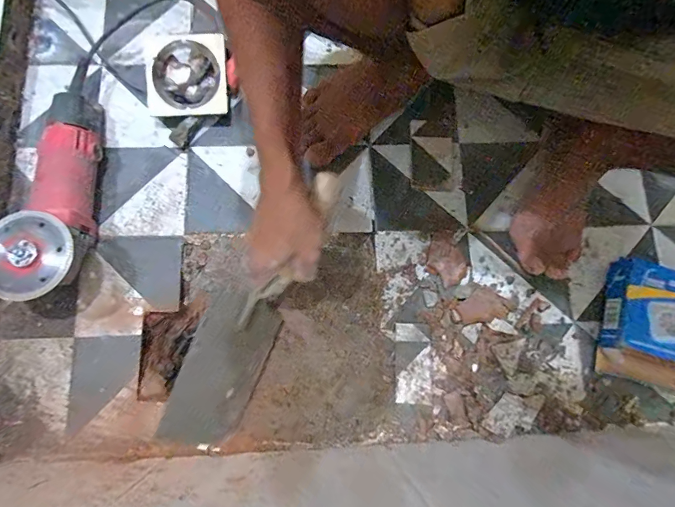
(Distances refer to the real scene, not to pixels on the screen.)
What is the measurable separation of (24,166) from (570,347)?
0.76m

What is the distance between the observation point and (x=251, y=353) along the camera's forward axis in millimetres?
478

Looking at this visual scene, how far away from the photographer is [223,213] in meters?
0.52

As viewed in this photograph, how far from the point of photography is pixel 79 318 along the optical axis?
0.47 metres

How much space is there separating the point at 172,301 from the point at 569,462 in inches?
19.01

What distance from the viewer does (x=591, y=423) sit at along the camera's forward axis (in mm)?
488

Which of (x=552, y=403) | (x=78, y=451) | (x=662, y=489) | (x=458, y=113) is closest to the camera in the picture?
(x=662, y=489)

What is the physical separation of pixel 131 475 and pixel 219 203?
0.32 meters

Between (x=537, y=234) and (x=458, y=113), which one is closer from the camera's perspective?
(x=537, y=234)

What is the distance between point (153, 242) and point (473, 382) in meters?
0.44

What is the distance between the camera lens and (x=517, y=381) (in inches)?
18.51

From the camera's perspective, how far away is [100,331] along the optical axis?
472 mm

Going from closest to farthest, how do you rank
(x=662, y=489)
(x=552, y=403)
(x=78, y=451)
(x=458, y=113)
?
(x=662, y=489), (x=78, y=451), (x=552, y=403), (x=458, y=113)

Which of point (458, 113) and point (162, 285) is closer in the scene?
point (162, 285)

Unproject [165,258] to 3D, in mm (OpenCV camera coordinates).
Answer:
(-226, 7, 502)

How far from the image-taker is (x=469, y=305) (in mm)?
493

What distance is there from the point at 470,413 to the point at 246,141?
1.457 feet

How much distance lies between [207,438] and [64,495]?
0.15 metres

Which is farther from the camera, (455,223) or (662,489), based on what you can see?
(455,223)

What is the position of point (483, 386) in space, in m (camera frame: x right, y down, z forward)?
(0.169, 0.154, 0.461)

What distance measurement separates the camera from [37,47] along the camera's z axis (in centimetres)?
54.3

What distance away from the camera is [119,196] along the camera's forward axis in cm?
51.2

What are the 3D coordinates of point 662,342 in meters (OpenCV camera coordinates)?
(0.377, 0.104, 0.469)
